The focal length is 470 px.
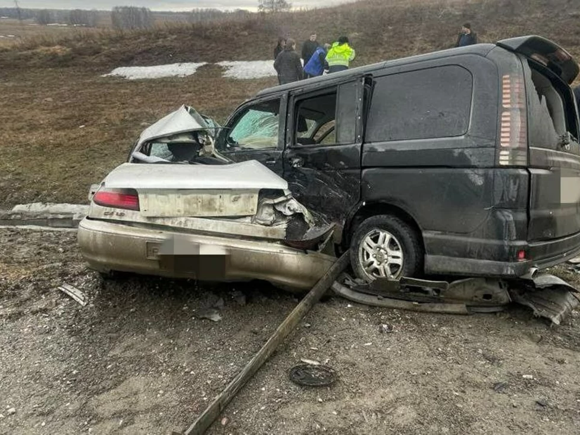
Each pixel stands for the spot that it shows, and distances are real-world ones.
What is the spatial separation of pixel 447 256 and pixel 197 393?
1803 millimetres

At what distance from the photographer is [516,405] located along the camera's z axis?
7.93 ft

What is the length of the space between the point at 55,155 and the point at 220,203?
24.2 feet

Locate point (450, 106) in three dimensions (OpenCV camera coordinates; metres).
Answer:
(1.06, -0.74, 3.11)

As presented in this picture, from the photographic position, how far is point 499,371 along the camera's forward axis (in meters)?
2.72

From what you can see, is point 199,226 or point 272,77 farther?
point 272,77

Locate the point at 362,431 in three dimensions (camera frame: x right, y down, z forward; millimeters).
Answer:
(349, 1027, 2259)

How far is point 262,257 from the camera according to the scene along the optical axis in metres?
3.29

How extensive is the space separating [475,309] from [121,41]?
2336cm

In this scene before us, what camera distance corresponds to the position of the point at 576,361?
2.83 meters

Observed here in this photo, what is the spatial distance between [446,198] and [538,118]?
80cm

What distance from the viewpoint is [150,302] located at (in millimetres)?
3799

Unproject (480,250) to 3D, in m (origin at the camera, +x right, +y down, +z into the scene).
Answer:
(1.24, 0.22, 3.03)

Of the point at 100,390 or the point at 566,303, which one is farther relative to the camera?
the point at 566,303

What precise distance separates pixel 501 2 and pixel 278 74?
1407 cm

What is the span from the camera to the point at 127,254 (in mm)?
3392

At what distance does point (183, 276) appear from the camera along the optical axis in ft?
11.1

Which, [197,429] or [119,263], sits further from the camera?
[119,263]

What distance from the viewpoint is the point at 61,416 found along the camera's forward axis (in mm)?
2520

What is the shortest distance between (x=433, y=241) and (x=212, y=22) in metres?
23.3

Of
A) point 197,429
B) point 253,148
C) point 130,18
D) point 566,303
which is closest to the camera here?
point 197,429

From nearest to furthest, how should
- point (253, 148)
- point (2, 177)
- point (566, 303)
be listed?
point (566, 303) < point (253, 148) < point (2, 177)

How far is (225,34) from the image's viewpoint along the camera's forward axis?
21494mm
